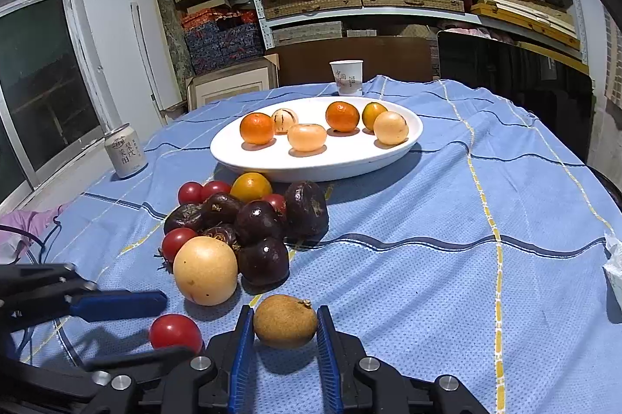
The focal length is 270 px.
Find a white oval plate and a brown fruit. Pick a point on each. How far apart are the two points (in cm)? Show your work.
White oval plate: at (283, 169), depth ≈ 21.5 cm
Brown fruit: at (285, 321), depth ≈ 10.9 cm
Offset across the image ≈ 9.6 cm
Depth offset = 21.5 - 10.9 = 10.6 cm
Straight-line distance = √(offset across the image² + depth offset²) = √(9.6² + 10.6²) = 14.3 cm
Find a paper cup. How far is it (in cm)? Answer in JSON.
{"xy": [345, 71], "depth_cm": 46.7}
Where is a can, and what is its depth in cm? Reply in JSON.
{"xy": [122, 143], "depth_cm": 37.3}
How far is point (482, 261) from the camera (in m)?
0.141
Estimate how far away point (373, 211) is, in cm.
20.1
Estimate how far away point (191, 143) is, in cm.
45.4
